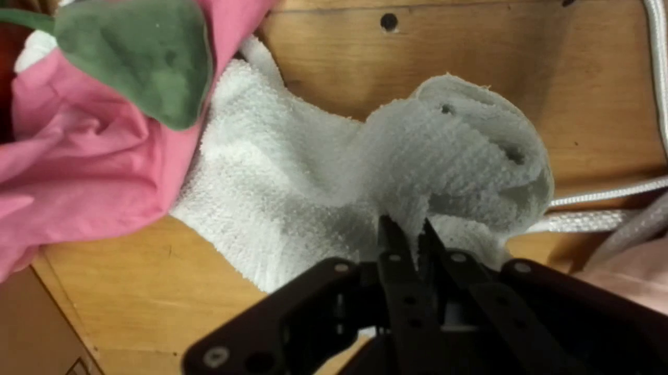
**Question:** How far do you reckon the bright pink garment near (104, 176) is from the mint-white garment near (271, 203), in centimeters?
**Answer:** 13.7 centimeters

**Question:** The mint-white garment near (271, 203) is how far from the camera, in centimeters?
**Answer:** 18.6 centimeters

**Question:** What depth would a depth sensor at the camera report for the point at (8, 221), in centimeters?
**Answer:** 24.8 centimeters

**Question:** Kindly provide the distance between the point at (116, 109) and the point at (196, 171). Report lengths in centimeters.
**Answer:** 7.1 centimeters

